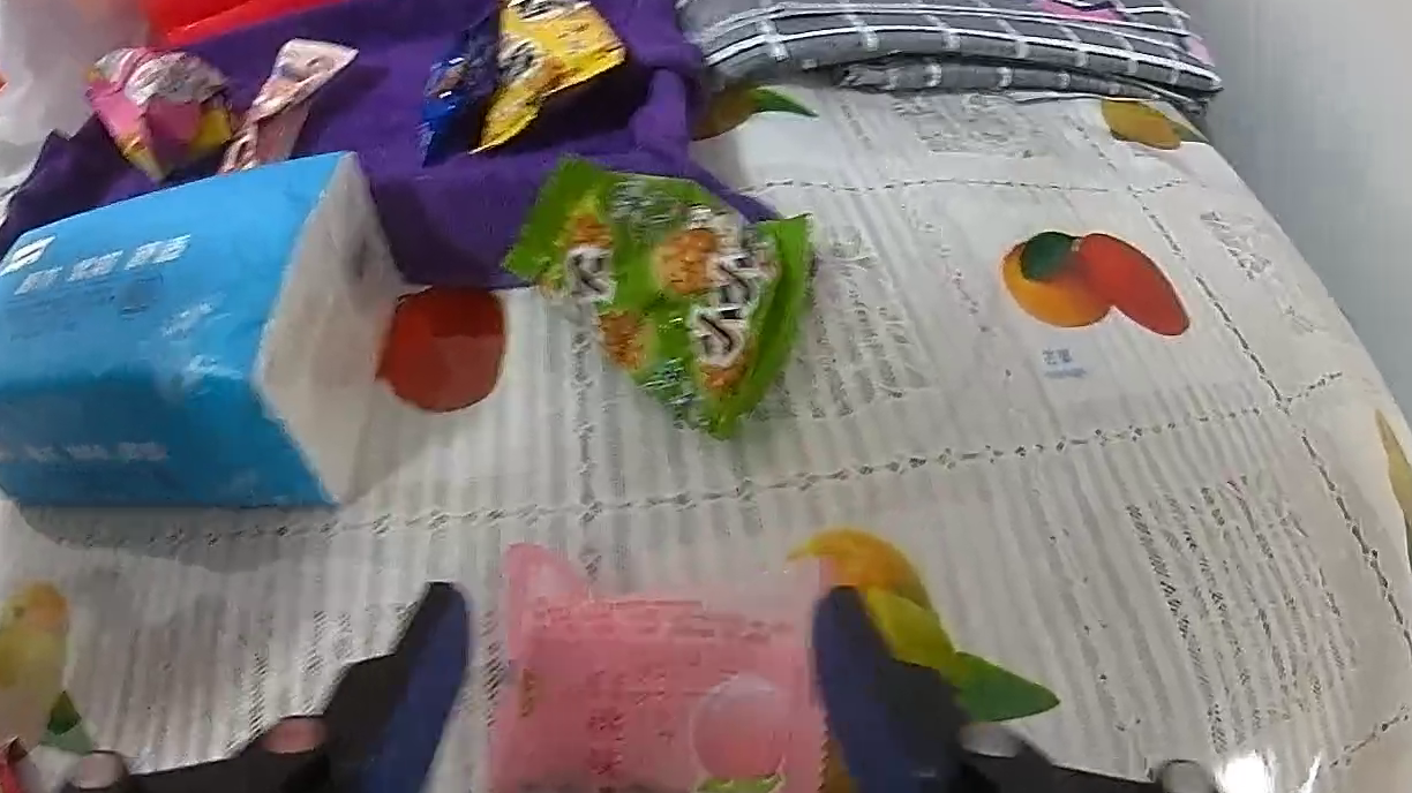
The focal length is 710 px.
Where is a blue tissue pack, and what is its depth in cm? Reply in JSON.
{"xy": [181, 344], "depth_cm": 14.0}
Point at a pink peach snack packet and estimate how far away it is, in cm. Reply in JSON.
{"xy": [682, 692], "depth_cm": 13.2}
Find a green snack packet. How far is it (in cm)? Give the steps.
Pixel: (695, 296)
Edge pixels: (522, 230), (793, 339)
Span in the image = sqrt((793 - 522)^2 + (339 - 230)^2) = 292 px
Physical span: about 8.0 cm
Depth = focal length * physical span / span in the image = 710 * 8.0 / 292 = 19.5 cm
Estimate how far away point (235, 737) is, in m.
0.141
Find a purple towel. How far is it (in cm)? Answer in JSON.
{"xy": [451, 218], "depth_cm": 20.7}
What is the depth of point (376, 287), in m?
0.206
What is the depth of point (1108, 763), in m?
0.125
